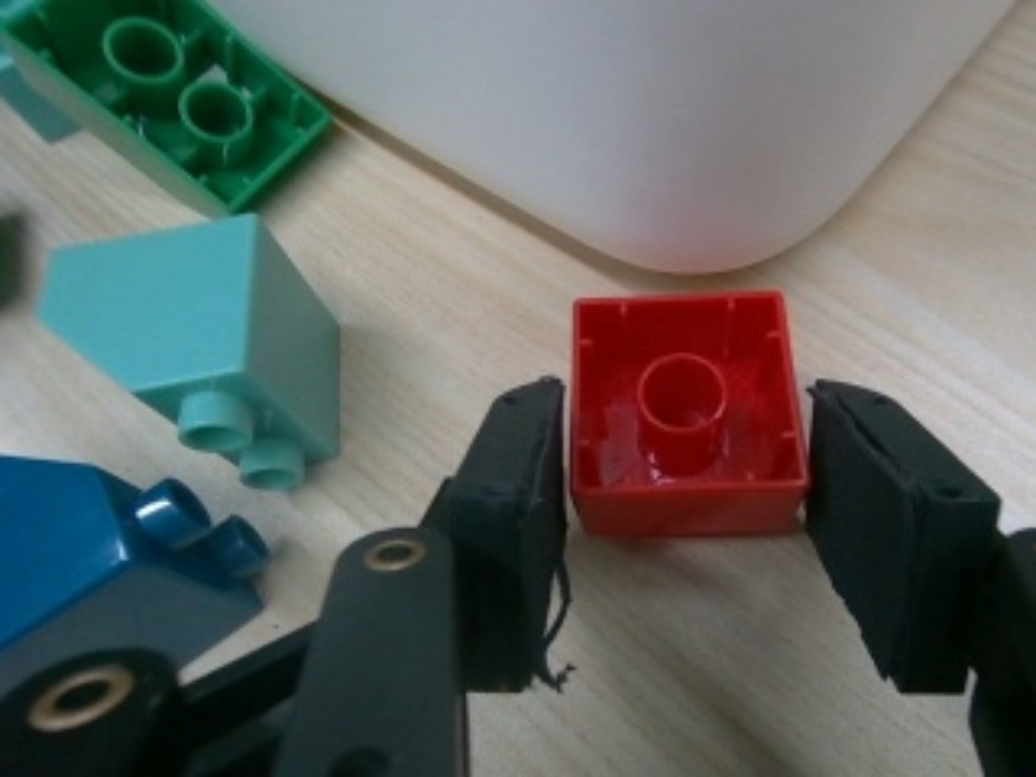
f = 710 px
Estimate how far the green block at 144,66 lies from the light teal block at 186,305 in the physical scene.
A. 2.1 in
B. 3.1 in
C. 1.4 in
B. 3.1 in

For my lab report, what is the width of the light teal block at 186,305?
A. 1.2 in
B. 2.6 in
A. 1.2 in

